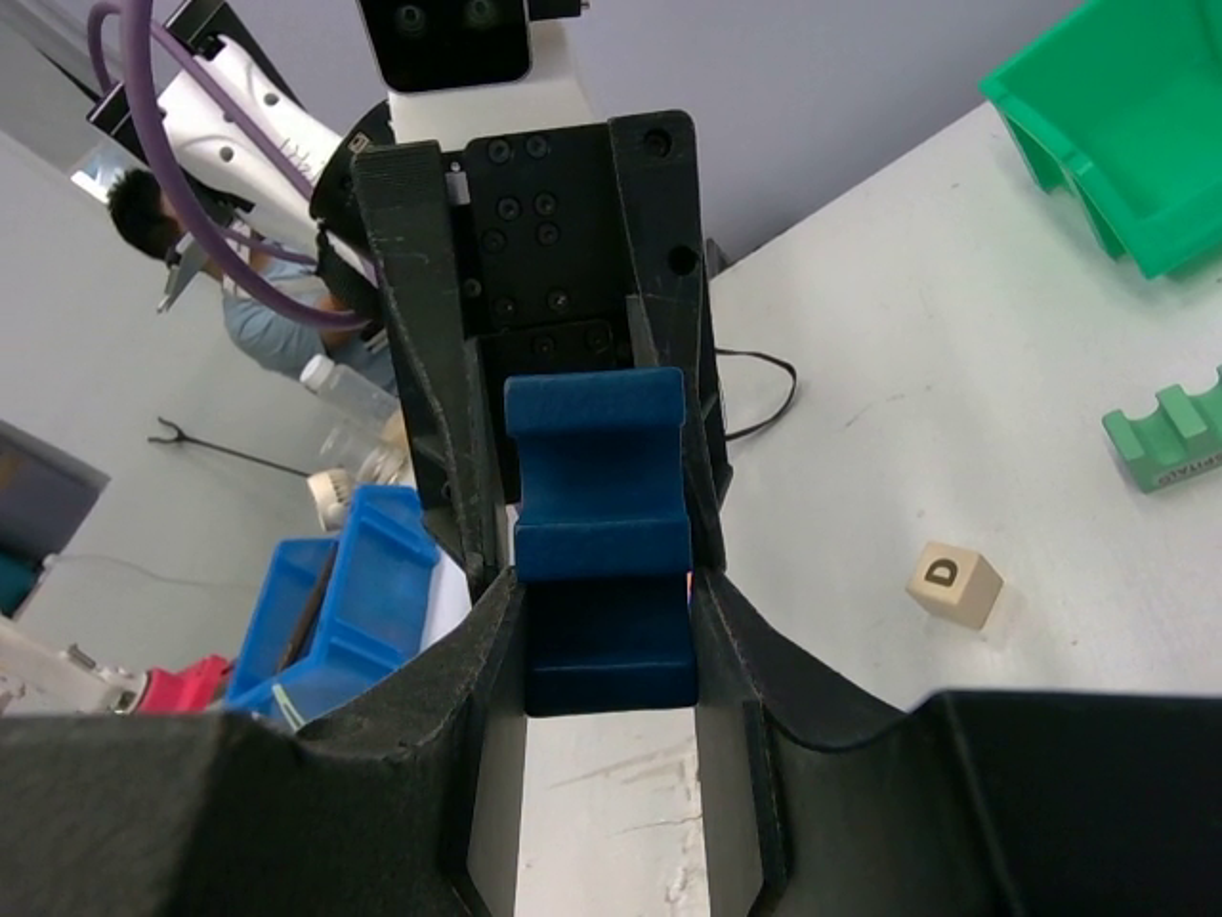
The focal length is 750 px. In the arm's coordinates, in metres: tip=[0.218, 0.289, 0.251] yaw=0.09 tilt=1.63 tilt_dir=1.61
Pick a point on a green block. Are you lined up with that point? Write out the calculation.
Green block: at (1169, 436)
Going straight down, the gripper lands at: (1038, 869)
Gap right in the image ≈ 0.121 m
Gap up in the image ≈ 0.153 m
Image right, in the arm's axes = (cos(yaw), sin(yaw)) = (cos(0.09), sin(0.09)) = (0.996, 0.090)
Image up, in the arm's axes = (-sin(yaw), cos(yaw)) = (-0.090, 0.996)
Move = gap right × image right + gap up × image up = 0.121 × (0.996, 0.090) + 0.153 × (-0.090, 0.996) = (0.107, 0.163) m
Goal = tip + move = (0.218, 0.289) + (0.107, 0.163) = (0.325, 0.452) m
Distance to move = √(0.107² + 0.163²) = 0.195 m
Lined up (within 0.02 m)? 0.195 ≥ 0.02, so no
